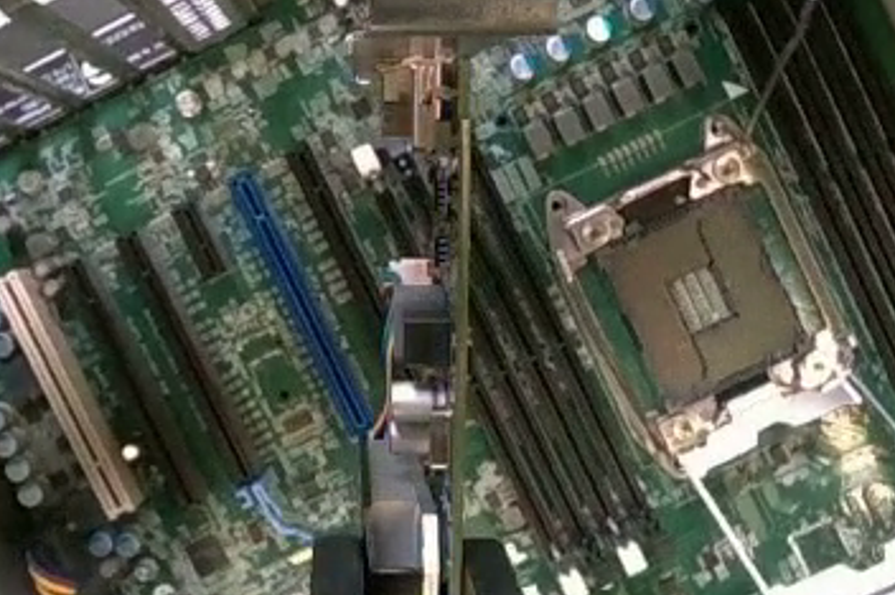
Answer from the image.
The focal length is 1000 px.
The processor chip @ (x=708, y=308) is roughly 48 mm across.
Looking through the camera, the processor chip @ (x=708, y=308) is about 320 mm away.
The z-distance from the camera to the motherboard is 318 mm.
